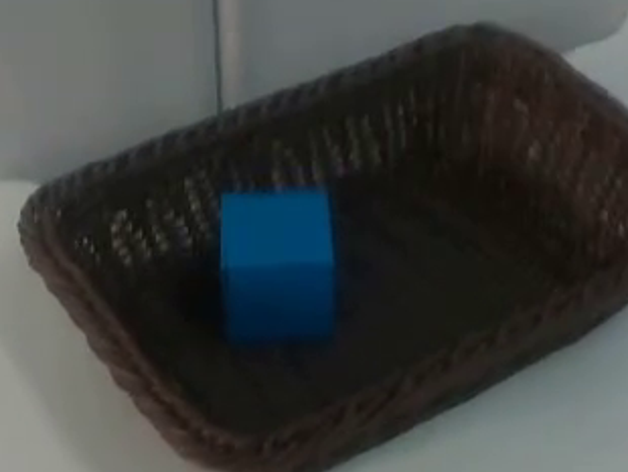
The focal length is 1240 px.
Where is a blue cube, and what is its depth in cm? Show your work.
Pixel: (278, 264)
Edges: (272, 192), (283, 343)
Size in the image = sqrt((283 - 272)^2 + (343 - 192)^2) = 151 px
Real size ≈ 7.0 cm
Distance = focal length * real size / size in the image = 1240 * 7.0 / 151 = 57.5 cm
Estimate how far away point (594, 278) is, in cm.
54.4
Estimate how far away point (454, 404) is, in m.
0.575
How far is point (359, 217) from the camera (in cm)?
64.0
